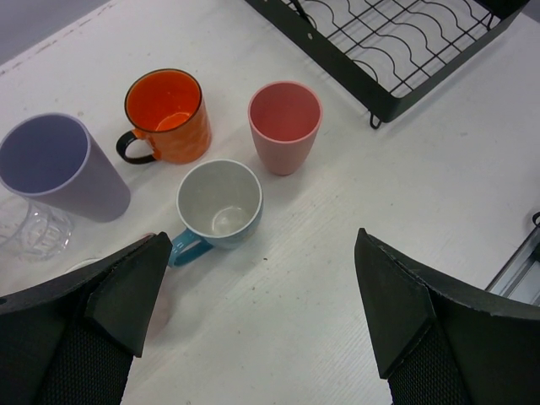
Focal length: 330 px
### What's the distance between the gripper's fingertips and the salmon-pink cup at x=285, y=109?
Roughly 27.8 cm.

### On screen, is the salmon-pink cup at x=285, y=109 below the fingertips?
No.

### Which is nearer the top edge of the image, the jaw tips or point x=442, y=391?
The jaw tips.

